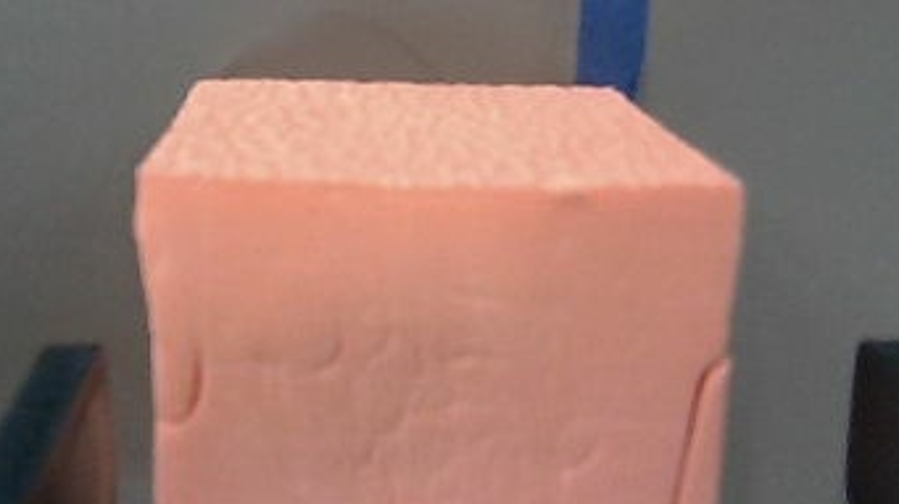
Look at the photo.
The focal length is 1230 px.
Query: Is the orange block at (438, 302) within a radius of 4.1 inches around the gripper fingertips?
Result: Yes.
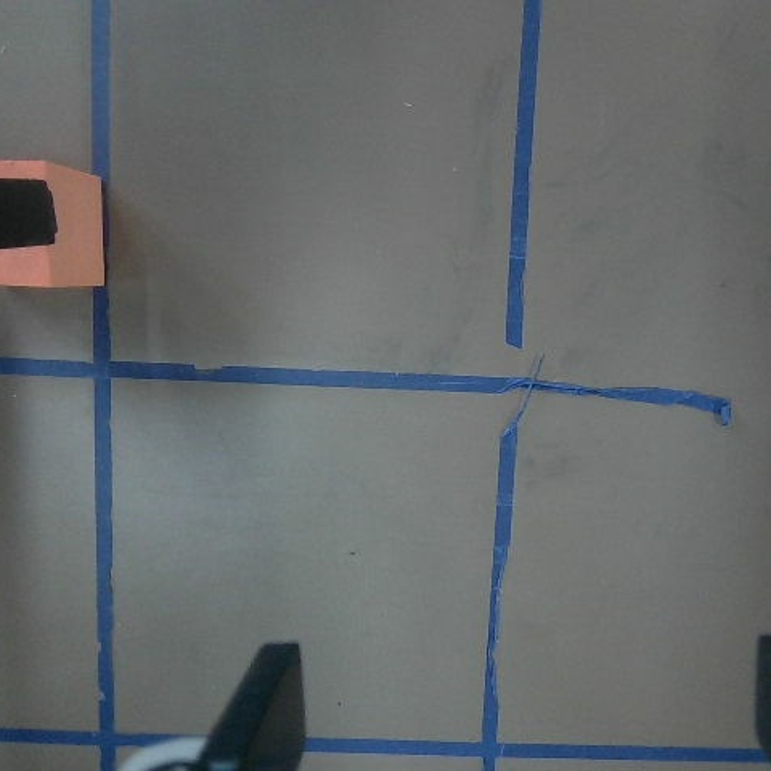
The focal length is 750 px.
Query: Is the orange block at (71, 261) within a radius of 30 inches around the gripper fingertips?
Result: Yes.
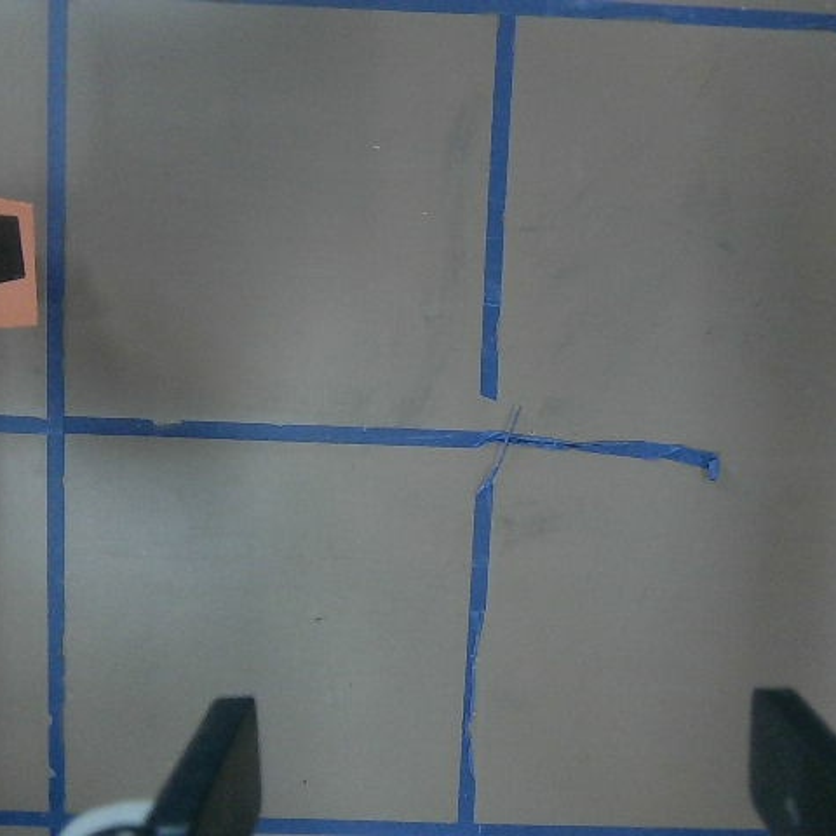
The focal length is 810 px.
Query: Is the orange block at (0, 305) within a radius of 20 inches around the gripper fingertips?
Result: Yes.
